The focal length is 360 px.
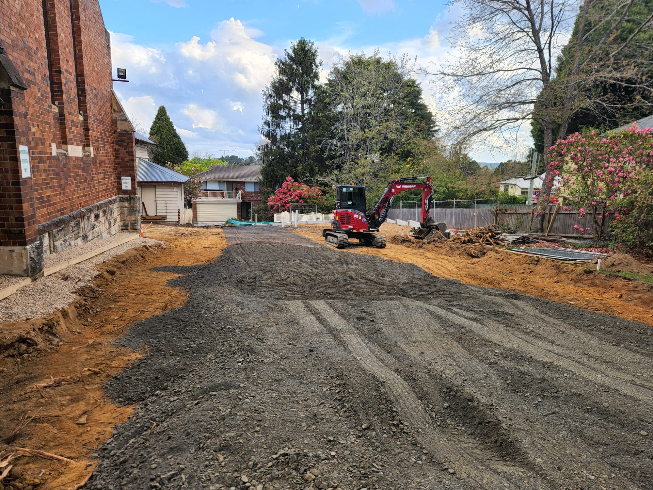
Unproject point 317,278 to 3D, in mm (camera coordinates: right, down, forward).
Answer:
(-227, 845, 9133)

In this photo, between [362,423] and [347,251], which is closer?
[362,423]

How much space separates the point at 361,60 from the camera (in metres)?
28.8

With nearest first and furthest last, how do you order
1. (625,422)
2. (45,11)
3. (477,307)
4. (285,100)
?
(625,422), (477,307), (45,11), (285,100)

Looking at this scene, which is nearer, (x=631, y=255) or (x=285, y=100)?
(x=631, y=255)

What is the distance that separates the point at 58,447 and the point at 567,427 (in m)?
4.59

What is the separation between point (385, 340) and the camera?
17.6ft

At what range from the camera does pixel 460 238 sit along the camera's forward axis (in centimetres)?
1533

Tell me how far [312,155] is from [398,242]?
18850mm

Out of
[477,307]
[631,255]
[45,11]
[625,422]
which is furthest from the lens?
[631,255]

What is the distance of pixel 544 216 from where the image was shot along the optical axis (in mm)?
17562

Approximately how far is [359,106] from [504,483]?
91.8ft

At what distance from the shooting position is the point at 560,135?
18.2 m

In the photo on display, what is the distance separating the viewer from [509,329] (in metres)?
5.93

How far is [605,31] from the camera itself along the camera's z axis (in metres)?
22.0

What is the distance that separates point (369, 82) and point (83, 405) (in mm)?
28553

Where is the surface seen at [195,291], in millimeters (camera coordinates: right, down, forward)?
(-2761, 980, 7613)

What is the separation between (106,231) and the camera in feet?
39.2

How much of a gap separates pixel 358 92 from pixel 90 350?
2758 centimetres

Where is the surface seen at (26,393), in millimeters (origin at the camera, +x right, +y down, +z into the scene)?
(-3115, 1547, 3760)

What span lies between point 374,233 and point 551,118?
11.1 meters

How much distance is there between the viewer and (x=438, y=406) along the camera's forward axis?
381cm
